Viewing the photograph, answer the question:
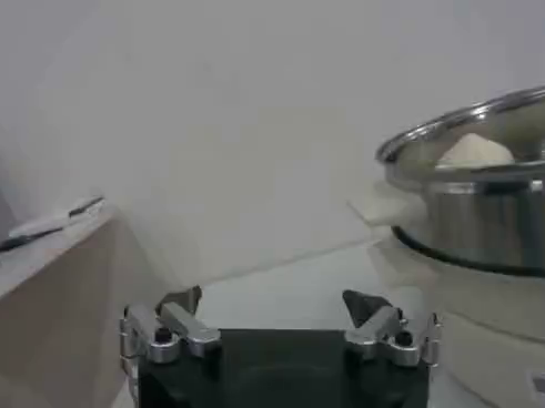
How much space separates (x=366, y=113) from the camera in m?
0.642

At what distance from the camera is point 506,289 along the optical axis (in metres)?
0.247

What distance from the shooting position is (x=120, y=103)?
0.668m

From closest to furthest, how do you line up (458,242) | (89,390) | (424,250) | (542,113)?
(458,242) → (424,250) → (542,113) → (89,390)

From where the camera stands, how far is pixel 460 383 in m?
0.355

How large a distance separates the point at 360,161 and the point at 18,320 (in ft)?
2.769

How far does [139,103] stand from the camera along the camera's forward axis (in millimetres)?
666

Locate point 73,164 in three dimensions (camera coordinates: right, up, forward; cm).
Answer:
(-39.6, 7.9, 71.0)

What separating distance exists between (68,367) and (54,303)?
174 mm

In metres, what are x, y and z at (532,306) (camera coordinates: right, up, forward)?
(0.166, -0.066, 0.240)

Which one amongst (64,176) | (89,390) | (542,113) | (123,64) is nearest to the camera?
(542,113)

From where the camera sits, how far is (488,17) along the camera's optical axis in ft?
1.921

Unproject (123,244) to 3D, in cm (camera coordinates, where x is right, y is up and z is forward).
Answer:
(-31.3, -8.5, 75.5)

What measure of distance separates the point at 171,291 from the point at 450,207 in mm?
652

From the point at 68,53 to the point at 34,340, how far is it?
0.657 meters

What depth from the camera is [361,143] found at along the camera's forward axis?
2.161ft

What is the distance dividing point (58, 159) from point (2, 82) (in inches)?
6.77

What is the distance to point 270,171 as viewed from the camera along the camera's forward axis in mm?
687

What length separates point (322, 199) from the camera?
694 mm

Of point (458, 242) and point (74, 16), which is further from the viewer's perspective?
point (74, 16)

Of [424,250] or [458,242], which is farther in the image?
[424,250]

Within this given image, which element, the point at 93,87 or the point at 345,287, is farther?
the point at 93,87

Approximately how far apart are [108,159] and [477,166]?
0.655 metres
